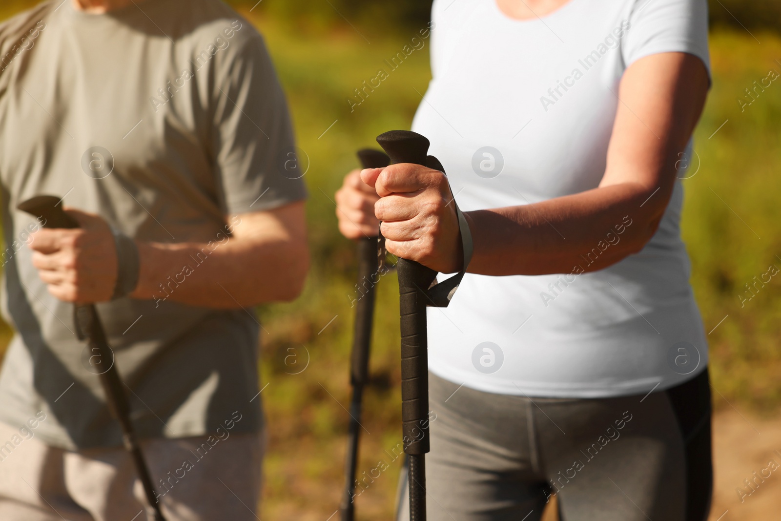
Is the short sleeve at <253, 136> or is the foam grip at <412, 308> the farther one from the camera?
the short sleeve
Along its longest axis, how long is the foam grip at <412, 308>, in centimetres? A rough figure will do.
29 centimetres
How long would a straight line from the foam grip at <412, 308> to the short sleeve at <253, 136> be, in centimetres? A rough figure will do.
42 centimetres
